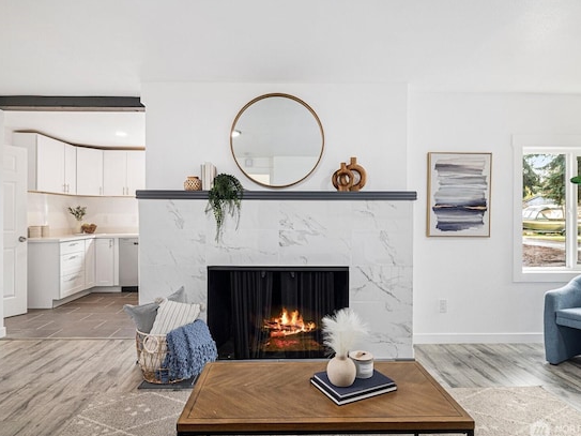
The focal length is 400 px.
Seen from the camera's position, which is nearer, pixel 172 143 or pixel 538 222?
pixel 172 143

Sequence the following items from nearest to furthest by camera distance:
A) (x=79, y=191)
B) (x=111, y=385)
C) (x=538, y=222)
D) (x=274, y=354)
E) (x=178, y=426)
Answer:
(x=178, y=426), (x=111, y=385), (x=274, y=354), (x=538, y=222), (x=79, y=191)

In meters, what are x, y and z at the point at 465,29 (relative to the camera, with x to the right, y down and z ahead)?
(1.10, -1.19, 2.55)

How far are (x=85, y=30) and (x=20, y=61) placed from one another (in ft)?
3.06

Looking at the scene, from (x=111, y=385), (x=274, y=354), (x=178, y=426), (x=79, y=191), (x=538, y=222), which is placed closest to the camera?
(x=178, y=426)

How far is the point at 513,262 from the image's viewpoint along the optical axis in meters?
3.96

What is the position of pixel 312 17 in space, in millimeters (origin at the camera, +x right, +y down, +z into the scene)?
(133, -1188, 2393)

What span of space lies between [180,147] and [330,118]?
1.35 meters

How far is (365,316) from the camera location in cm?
344

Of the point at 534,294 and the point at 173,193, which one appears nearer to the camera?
the point at 173,193

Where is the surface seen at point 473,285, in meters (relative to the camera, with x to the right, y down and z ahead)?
(1.78, 0.66, 3.94)

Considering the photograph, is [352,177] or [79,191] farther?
[79,191]

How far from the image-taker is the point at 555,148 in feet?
13.4

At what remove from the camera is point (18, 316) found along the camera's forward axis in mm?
4792

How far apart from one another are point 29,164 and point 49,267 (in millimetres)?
1441

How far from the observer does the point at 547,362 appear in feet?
11.0

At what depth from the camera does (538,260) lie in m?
4.20

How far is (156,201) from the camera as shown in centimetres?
338

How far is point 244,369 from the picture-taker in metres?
2.09

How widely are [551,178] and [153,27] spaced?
400 centimetres

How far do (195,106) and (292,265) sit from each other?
163 centimetres

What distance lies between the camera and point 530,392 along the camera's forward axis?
9.08ft

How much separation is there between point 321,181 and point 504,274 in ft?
6.73
